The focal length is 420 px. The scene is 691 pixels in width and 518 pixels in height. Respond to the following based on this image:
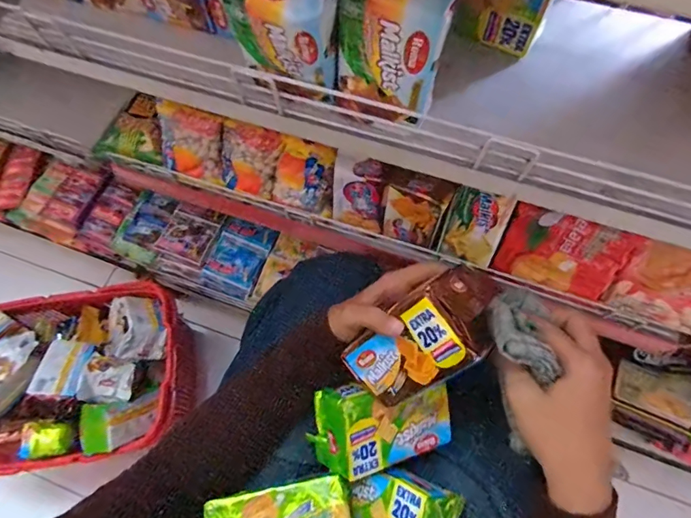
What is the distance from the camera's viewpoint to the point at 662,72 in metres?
0.412

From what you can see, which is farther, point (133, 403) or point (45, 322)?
point (45, 322)

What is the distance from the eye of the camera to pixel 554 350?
300mm

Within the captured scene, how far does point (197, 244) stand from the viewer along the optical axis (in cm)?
81.3

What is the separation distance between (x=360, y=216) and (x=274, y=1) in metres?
0.321

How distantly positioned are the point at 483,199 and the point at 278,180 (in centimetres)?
28.7

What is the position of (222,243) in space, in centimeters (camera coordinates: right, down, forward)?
(-24.0, -3.0, 81.3)

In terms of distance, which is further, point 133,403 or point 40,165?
point 40,165

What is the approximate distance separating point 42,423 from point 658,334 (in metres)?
0.932

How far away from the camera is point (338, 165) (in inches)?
20.72

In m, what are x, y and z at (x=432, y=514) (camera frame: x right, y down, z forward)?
(0.077, 0.228, 0.373)

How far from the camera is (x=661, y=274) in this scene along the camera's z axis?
498 mm

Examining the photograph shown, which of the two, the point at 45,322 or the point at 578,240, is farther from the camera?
the point at 45,322

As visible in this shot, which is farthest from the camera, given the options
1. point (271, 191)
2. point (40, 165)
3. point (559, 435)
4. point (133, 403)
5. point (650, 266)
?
point (40, 165)

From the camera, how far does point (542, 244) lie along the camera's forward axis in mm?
520

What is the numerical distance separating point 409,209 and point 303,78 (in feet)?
0.734

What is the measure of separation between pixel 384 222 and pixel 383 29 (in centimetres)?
29.8

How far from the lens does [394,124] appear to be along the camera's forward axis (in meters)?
0.371

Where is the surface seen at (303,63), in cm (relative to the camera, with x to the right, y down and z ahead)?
(-3.4, -15.7, 33.4)

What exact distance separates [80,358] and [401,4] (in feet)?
2.425

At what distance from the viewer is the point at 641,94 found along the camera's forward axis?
40.2cm

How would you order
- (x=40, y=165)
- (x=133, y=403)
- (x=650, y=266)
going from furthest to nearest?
1. (x=40, y=165)
2. (x=133, y=403)
3. (x=650, y=266)

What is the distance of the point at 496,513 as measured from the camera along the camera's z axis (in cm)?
40.9
